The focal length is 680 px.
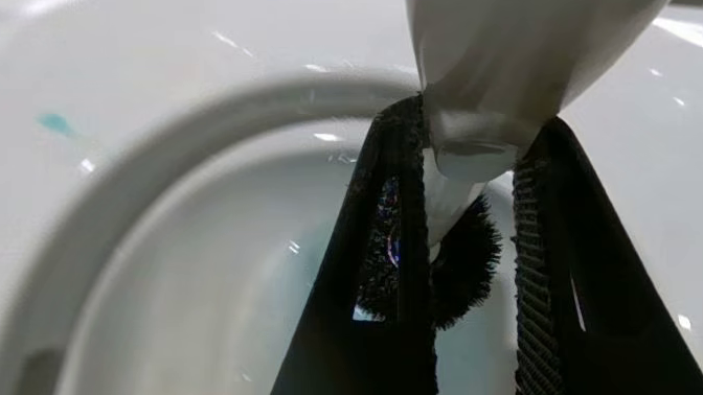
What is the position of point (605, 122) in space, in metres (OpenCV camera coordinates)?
(0.106, -0.031, 0.272)

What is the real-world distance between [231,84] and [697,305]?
212 mm

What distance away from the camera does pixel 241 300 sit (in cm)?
41.1

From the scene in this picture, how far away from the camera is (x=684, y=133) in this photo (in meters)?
0.269

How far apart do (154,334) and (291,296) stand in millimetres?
85

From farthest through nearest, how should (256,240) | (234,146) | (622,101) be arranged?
(256,240), (234,146), (622,101)

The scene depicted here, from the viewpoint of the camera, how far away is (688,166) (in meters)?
0.268

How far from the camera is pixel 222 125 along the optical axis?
314 millimetres

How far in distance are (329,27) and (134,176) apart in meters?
0.110

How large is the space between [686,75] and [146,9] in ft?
0.763

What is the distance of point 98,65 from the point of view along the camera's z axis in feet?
0.974

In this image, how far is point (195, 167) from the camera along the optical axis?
338 mm

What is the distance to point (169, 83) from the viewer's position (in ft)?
0.961

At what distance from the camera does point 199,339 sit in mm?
400

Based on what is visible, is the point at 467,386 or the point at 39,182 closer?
the point at 39,182

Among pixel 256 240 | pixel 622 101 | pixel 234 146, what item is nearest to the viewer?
pixel 622 101

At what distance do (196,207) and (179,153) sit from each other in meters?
0.047

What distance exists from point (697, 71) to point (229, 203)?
23.8 centimetres

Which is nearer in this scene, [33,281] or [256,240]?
[33,281]

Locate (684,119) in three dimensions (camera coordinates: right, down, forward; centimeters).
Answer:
(13.9, -3.2, 26.9)

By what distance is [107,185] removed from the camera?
30.2 centimetres

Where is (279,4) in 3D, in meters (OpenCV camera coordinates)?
(-0.030, -0.083, 0.291)

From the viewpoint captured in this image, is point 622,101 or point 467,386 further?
point 467,386
